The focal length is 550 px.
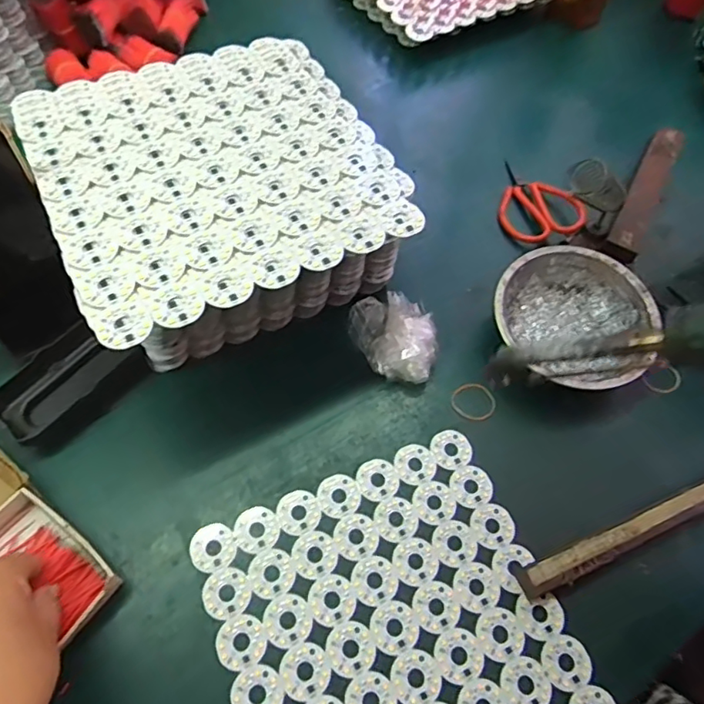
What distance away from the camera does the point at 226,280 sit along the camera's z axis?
331 millimetres

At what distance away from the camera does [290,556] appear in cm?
37.5

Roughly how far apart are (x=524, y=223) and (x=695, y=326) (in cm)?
31.7

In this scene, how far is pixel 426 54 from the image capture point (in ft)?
2.253

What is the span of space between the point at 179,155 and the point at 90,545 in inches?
10.50

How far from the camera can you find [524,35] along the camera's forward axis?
720mm

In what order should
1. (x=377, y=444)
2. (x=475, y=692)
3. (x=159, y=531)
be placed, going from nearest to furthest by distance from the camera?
(x=475, y=692), (x=159, y=531), (x=377, y=444)

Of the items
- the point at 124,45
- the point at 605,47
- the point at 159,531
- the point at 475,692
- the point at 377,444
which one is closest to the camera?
the point at 475,692

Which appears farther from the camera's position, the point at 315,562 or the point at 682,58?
the point at 682,58

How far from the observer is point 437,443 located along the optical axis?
421 millimetres

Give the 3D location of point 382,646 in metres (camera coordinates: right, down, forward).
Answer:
(0.019, 0.187, 0.351)

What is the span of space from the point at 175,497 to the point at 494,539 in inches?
8.97

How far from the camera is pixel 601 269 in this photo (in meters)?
0.463

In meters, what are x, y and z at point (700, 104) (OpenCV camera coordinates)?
(0.407, -0.289, 0.646)

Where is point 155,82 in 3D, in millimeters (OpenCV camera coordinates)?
(-148, -203, 416)

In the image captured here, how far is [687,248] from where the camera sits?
1.700 feet

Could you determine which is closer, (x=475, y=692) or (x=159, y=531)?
(x=475, y=692)

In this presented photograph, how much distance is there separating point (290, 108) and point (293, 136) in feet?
0.099

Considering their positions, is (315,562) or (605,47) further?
(605,47)

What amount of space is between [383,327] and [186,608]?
24.7 cm

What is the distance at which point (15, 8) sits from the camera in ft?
1.756

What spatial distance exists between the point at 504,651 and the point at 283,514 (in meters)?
0.169

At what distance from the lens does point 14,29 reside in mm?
540
